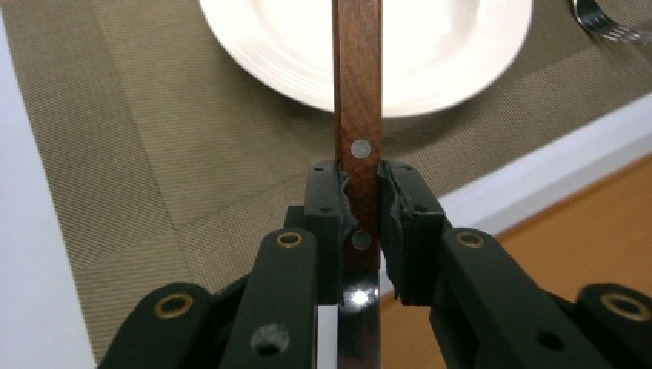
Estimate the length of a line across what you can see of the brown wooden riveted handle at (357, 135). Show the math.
Actual span ~ 1.2 cm
Edges: (337, 135), (380, 135)
Apparent span = 380 - 337 = 43 px
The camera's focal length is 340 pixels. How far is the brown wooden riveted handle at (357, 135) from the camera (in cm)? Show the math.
Depth = focal length * actual span / apparent span = 340 * 1.2 / 43 = 9.5 cm
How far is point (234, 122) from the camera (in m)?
0.21
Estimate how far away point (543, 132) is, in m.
0.22
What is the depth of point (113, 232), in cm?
18.8
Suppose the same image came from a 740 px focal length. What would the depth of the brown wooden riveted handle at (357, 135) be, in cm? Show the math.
Depth = focal length * actual span / apparent span = 740 * 1.2 / 43 = 20.7 cm
